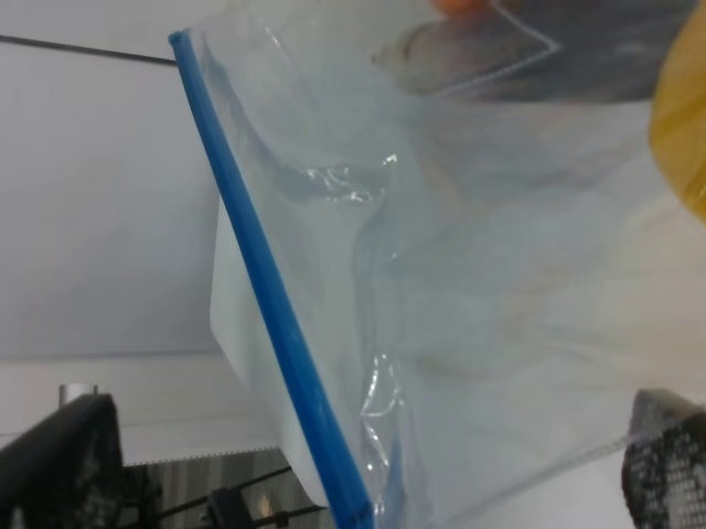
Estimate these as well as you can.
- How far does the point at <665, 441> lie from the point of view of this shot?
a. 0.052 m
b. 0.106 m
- b
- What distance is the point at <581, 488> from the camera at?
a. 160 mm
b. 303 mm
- b
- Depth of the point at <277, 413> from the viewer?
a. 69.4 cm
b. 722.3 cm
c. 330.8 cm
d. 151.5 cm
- a
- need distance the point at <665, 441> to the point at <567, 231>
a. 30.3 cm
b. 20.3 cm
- b
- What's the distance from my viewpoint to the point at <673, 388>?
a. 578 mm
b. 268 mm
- b
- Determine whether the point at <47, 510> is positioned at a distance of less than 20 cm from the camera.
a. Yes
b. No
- a
